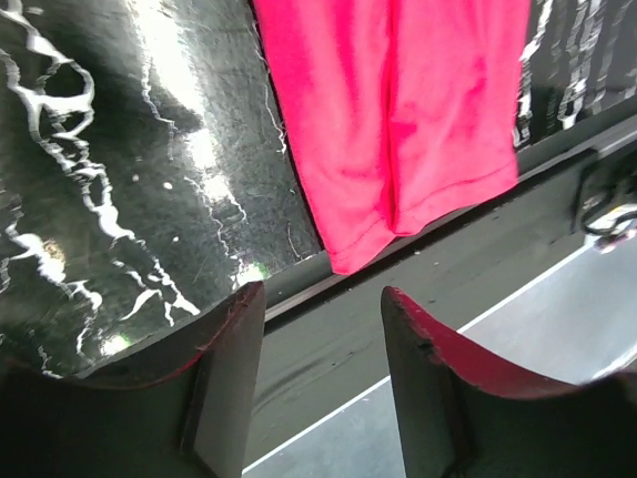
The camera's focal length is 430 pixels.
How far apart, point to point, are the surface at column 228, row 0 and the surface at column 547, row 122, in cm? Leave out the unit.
27.2
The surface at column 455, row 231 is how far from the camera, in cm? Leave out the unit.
34.4
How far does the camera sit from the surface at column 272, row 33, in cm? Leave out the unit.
19.6
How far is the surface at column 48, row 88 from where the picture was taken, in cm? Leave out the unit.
16.9
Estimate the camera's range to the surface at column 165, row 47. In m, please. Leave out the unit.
0.183
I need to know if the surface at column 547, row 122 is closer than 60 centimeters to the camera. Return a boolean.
true
